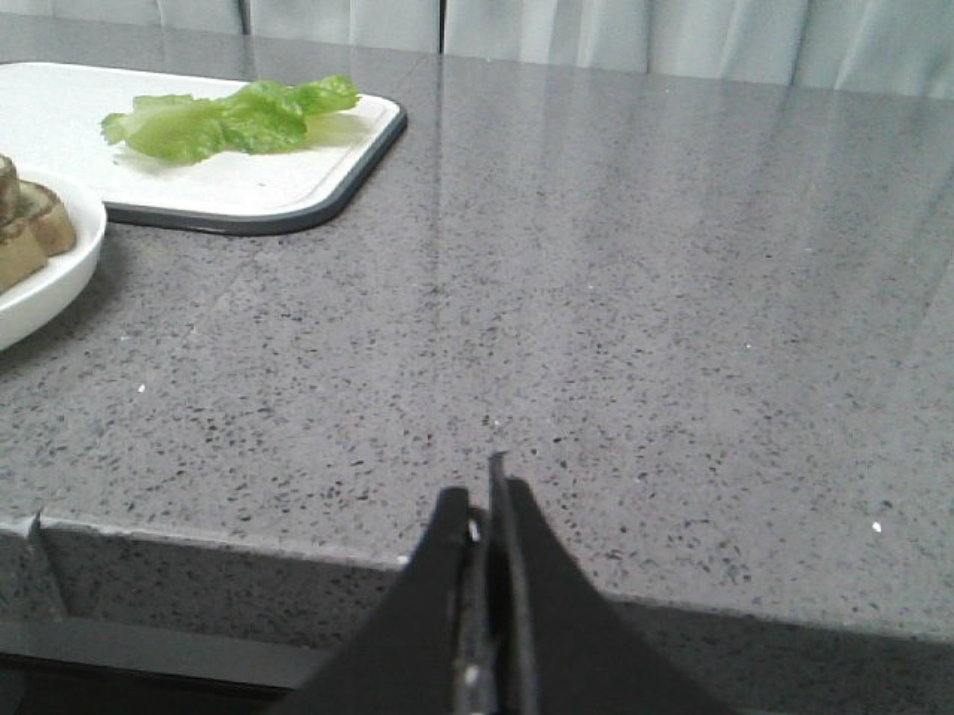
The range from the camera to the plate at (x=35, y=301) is 24.8 cm.
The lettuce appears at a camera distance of 42.6 cm.
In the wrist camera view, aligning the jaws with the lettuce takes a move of 12.8 cm left and 4.1 cm up.
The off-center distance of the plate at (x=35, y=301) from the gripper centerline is 15.0 cm left.
